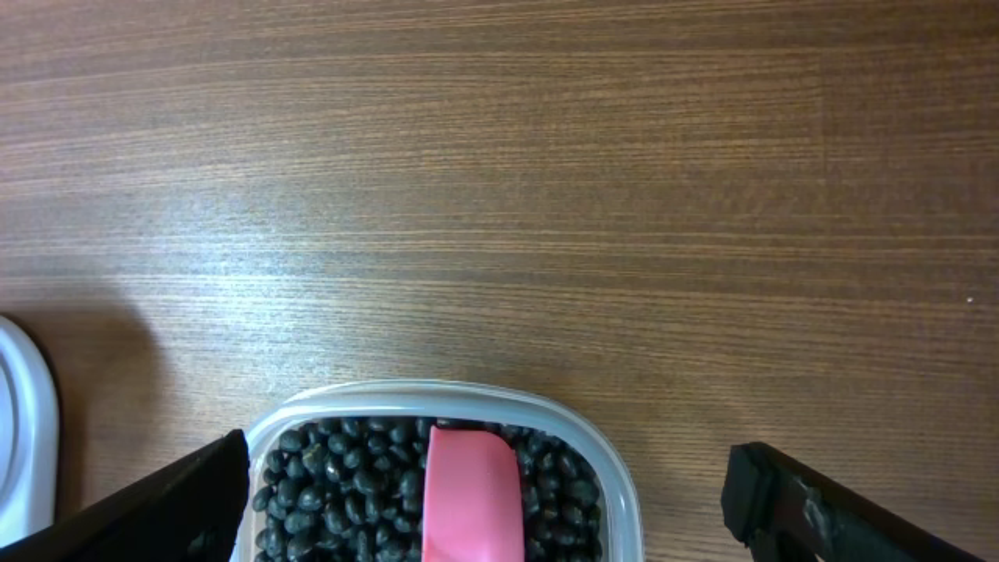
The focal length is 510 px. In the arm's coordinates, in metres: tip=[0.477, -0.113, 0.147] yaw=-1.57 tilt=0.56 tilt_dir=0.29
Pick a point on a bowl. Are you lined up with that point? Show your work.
Bowl: pixel (439, 398)
Where the gripper would land: (538, 403)
Error right in the picture ≈ -0.037 m
Error up in the picture ≈ 0.000 m
Picture right, in the arm's axes = (cos(yaw), sin(yaw)) = (cos(-1.57), sin(-1.57)) = (0.001, -1.000)
Picture up, in the arm's axes = (-sin(yaw), cos(yaw)) = (1.000, 0.001)
Move = error right · picture right + error up · picture up = -0.037 · (0.001, -1.000) + 0.000 · (1.000, 0.001) = (0.000, 0.037) m
Target = tip + move = (0.477, -0.113) + (0.000, 0.037) = (0.477, -0.076) m
Distance to move = √(0.000² + 0.037²) = 0.037 m
Lined up (within 0.02 m)? 0.037 ≥ 0.02, so no
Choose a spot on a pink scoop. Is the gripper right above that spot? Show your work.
Pink scoop: pixel (473, 523)
Where the gripper would land: (538, 403)
Error right in the picture ≈ -0.022 m
Error up in the picture ≈ -0.042 m
Picture right, in the arm's axes = (cos(yaw), sin(yaw)) = (cos(-1.57), sin(-1.57)) = (0.001, -1.000)
Picture up, in the arm's axes = (-sin(yaw), cos(yaw)) = (1.000, 0.001)
Move = error right · picture right + error up · picture up = -0.022 · (0.001, -1.000) + (-0.042) · (1.000, 0.001) = (-0.042, 0.022) m
Target = tip + move = (0.477, -0.113) + (-0.042, 0.022) = (0.435, -0.091) m
Distance to move = √((-0.042)² + 0.022²) = 0.047 m
Lined up (within 0.02 m)? 0.047 ≥ 0.02, so no
